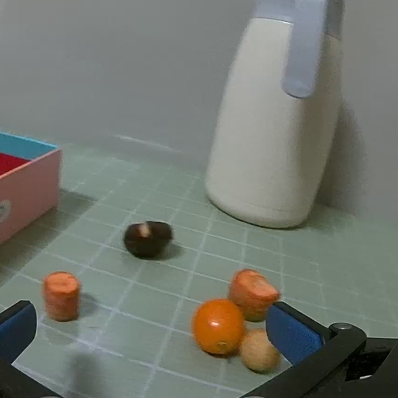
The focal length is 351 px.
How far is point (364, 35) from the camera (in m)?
0.36
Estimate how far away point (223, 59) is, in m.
0.45
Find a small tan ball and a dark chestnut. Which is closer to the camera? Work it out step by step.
Small tan ball: pixel (258, 349), depth ≈ 17.8 cm
Dark chestnut: pixel (149, 239), depth ≈ 26.3 cm
Compare the depths: 17.8 < 26.3
Closer: small tan ball
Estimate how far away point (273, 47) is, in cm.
28.5
